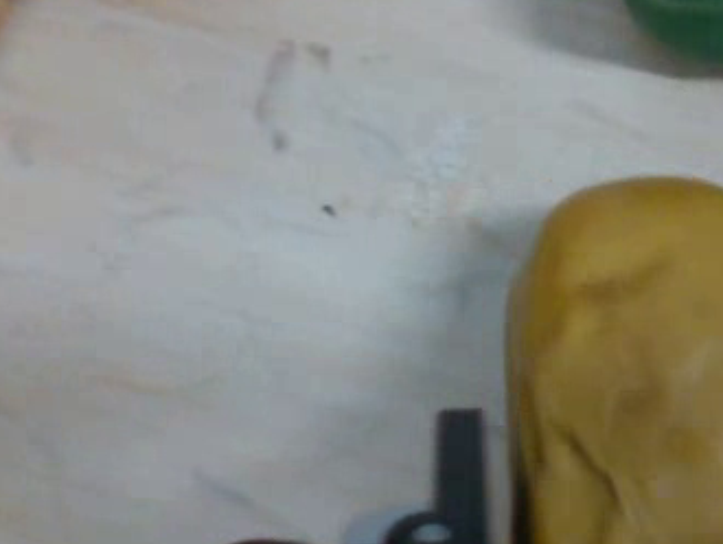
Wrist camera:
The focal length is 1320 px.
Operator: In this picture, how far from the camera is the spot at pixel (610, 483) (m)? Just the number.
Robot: 0.166
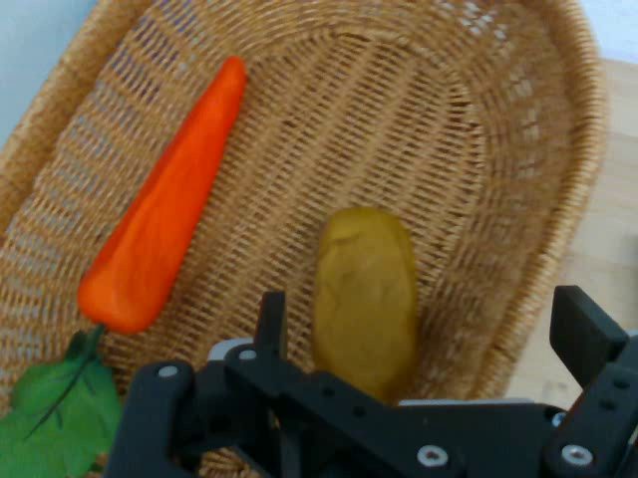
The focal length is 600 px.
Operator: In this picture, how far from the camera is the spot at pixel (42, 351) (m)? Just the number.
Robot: 0.332
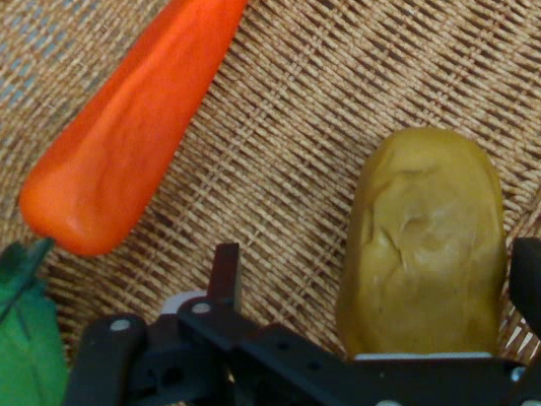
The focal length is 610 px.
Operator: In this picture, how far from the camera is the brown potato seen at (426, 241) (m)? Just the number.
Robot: 0.191
